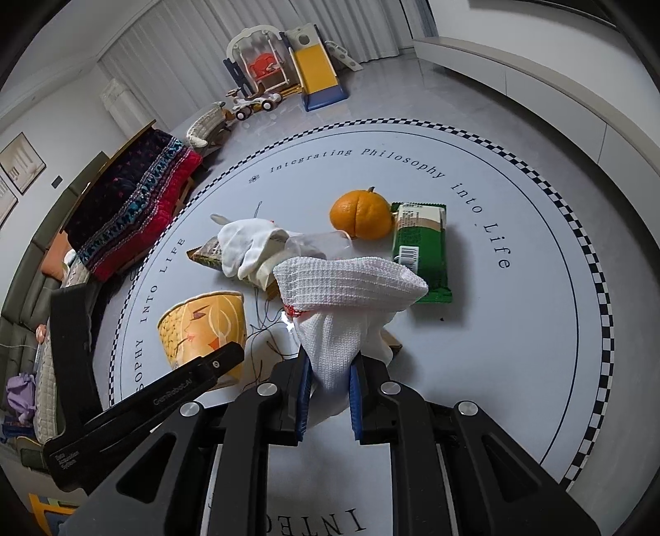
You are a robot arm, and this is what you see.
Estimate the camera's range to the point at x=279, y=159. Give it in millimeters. 472
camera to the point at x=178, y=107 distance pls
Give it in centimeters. 259.9
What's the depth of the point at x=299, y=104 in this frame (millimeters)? 2033
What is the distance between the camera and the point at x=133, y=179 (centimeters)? 106.6
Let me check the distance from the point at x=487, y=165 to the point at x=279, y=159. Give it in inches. 15.3
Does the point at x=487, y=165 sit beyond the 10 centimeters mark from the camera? yes
